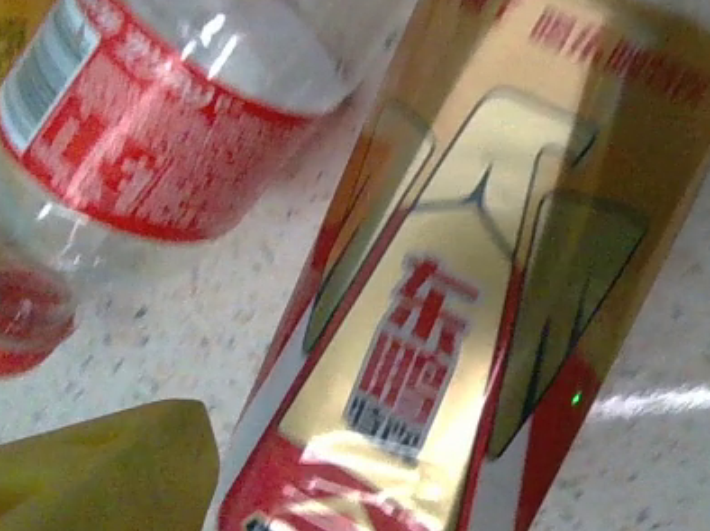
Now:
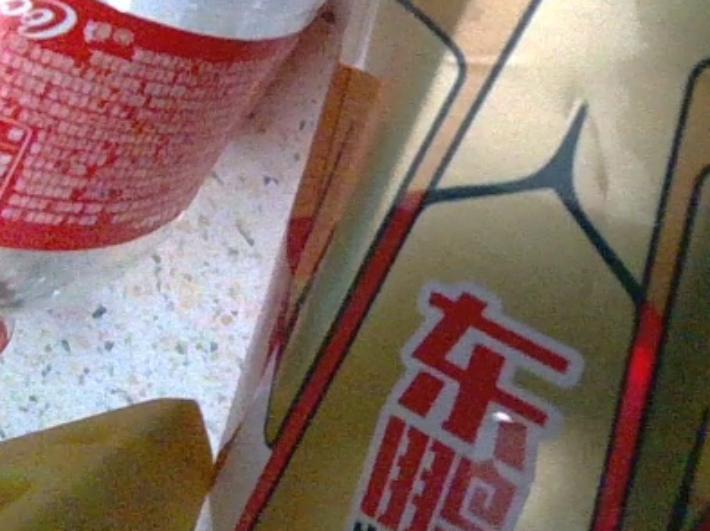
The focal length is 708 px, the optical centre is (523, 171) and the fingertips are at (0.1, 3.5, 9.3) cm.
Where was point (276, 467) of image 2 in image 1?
[308, 368]
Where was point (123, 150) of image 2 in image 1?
[217, 178]
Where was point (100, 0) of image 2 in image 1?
[227, 85]
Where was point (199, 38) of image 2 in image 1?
[276, 112]
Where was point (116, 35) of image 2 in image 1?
[232, 106]
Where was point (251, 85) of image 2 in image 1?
[297, 141]
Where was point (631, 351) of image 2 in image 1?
[508, 289]
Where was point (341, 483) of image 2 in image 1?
[348, 373]
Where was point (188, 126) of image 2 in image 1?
[256, 166]
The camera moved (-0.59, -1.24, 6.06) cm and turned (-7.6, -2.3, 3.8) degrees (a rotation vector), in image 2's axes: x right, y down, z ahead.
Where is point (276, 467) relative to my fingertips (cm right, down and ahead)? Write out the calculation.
Match in image 1: (308, 368)
Lens distortion: small
Corrected for the turn = (308, 368) rotated by (7.6, 2.3, -3.8) degrees = (354, 281)
Parallax in y = 281 - 467 = -186 px
Pixels from centre = 281 - 171 = 110 px
Depth = (focal length * move down - pixels from centre * move ahead) / parallax = (708 * (-1.24) - 110 * 6.06) / (-186) = (-877.92 - 666.6) / (-186) = -1544.52 / (-186) = 8.3 cm
Right of the camera = (x - centre x) * depth / focal length = (276 - 523) * 8.3 / 708 = -2.9 cm
Down from the camera = (y - centre y) * depth / focal length = (467 - 171) * 8.3 / 708 = 3.5 cm
From the fingertips = (right, down, depth) - fingertips = (-2.9, 3.5, 8.3) - (0.1, 3.5, 9.3) = (-3.0, 0.0, -1.0) cm
Is that point where the fingertips would close? maybe
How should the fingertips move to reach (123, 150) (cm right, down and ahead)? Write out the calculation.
Match in image 1: (217, 178)
Lens distortion: small
Corrected for the turn = (217, 178) rotated by (7.6, 2.3, -3.8) degrees = (247, 104)
Parallax in x = 247 - 123 = 124 px
Pixels from centre = 247 - 523 = -276 px
Depth = (focal length * move right - pixels from centre * move ahead) / parallax = (708 * (-0.59) - (-276) * 6.06) / 124 = (-417.72 - (-1672.56)) / 124 = 1254.84 / 124 = 10.1 cm
Right of the camera = (x - centre x) * depth / focal length = (123 - 523) * 10.1 / 708 = -5.7 cm
Down from the camera = (y - centre y) * depth / focal length = (150 - 171) * 10.1 / 708 = -0.3 cm
From the fingertips = (right, down, depth) - fingertips = (-5.7, -0.3, 10.1) - (0.1, 3.5, 9.3) = (-5.8, -3.8, 0.8) cm
Is that point where the fingertips would close? no
